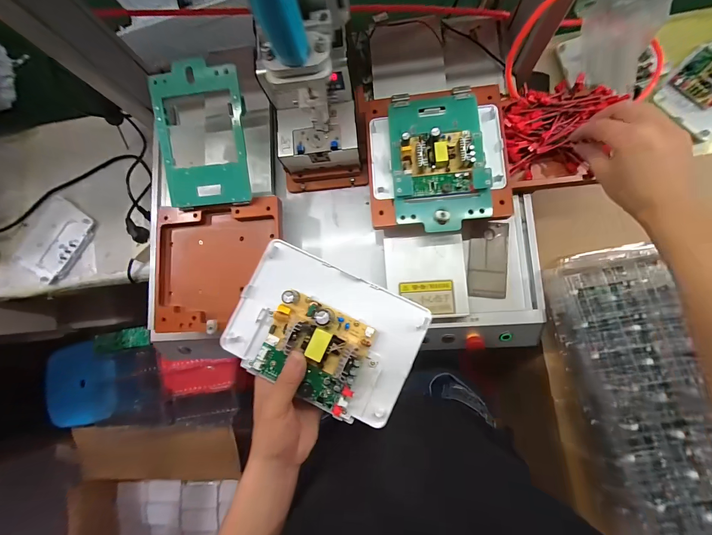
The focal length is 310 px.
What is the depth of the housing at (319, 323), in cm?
31.1
